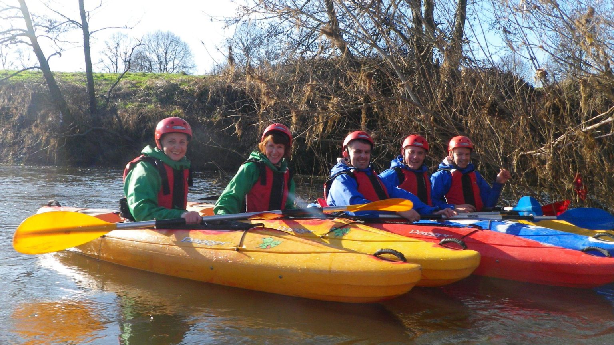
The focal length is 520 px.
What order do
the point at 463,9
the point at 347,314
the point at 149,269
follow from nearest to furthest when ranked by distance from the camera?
the point at 347,314
the point at 149,269
the point at 463,9

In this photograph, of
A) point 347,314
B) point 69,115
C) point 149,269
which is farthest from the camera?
point 69,115

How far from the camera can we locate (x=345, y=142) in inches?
201

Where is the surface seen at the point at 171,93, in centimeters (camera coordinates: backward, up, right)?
(-1819, 278, -475)

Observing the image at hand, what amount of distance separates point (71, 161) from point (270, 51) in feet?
28.8

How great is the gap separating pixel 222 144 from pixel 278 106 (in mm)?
7402

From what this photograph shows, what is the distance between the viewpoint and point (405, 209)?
4.61 meters

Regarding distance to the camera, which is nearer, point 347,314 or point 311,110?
point 347,314

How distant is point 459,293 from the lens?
14.1 feet

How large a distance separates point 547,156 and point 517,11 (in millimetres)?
1805

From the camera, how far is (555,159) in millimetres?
6492

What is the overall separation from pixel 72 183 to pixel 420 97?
24.0 feet

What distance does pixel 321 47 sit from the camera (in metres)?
7.59

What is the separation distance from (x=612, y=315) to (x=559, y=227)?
4.47 feet

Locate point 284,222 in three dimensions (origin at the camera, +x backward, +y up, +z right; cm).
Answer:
(-450, -43, -20)

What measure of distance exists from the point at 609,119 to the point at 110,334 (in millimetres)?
5470

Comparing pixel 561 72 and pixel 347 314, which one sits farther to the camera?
pixel 561 72

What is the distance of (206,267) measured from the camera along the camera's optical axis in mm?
4051

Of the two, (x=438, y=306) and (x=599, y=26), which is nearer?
(x=438, y=306)

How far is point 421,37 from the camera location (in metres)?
7.00

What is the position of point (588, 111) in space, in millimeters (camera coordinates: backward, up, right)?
(-6188, 726, 3351)

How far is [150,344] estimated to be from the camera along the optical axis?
10.3 feet

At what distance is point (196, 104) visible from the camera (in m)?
16.8
